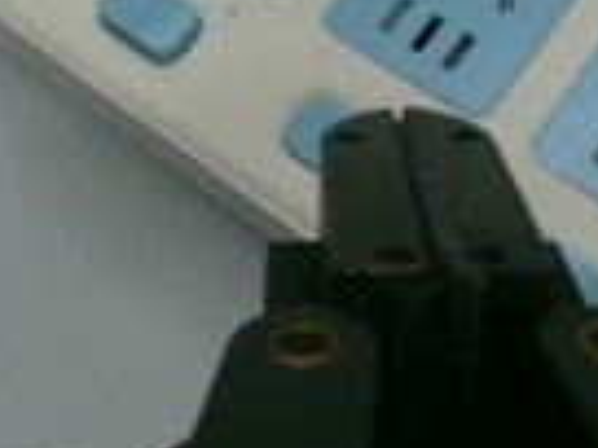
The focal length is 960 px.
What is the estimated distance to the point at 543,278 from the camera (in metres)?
0.081

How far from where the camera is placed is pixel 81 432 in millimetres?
177

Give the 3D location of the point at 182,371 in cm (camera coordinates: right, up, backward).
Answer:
(-2.1, -2.6, -17.8)

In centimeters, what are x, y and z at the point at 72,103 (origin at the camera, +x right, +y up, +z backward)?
(-4.6, 2.5, -19.6)

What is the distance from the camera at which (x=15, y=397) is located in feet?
0.590

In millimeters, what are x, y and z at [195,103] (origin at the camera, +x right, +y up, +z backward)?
(-17, 21, -161)

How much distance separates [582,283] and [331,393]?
0.088 metres

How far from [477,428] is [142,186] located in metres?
0.120

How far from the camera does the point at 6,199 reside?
192 mm

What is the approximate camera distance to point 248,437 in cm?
6.3

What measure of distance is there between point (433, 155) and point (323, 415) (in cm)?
4.6

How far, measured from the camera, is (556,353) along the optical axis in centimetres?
7.2

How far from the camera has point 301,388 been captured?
68mm

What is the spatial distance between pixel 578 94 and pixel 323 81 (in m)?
0.042

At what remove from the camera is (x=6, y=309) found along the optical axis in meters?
0.185

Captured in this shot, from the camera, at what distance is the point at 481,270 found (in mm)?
80
